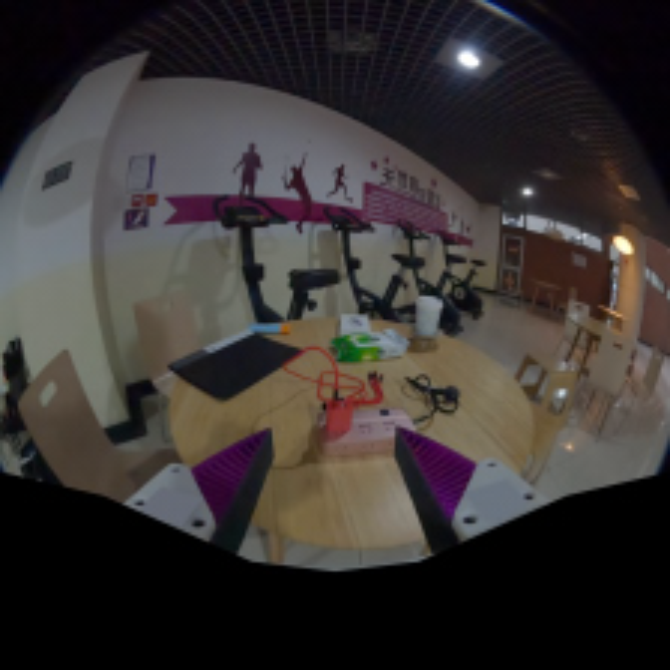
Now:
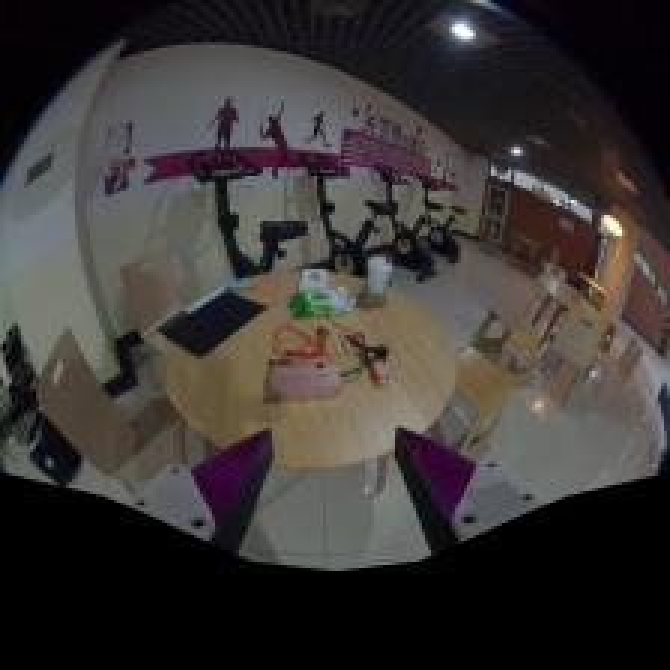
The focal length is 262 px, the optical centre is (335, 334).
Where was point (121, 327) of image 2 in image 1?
[133, 373]
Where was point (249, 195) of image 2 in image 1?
[274, 248]
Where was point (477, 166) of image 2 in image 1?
[490, 216]
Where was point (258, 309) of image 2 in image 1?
[293, 353]
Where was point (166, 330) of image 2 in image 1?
[179, 368]
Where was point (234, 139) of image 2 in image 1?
[258, 188]
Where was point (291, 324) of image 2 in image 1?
[337, 368]
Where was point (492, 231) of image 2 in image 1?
[510, 282]
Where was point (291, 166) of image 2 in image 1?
[315, 220]
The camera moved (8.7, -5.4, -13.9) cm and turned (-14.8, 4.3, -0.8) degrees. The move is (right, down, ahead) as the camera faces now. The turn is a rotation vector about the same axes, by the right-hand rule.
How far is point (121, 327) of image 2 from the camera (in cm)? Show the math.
Match in image 1: (133, 373)
Lens distortion: too large to triangulate
Depth ≈ 162.5 cm
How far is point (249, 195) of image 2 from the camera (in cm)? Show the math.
Match in image 1: (274, 248)
Lens distortion: too large to triangulate
Depth ≈ 205.3 cm
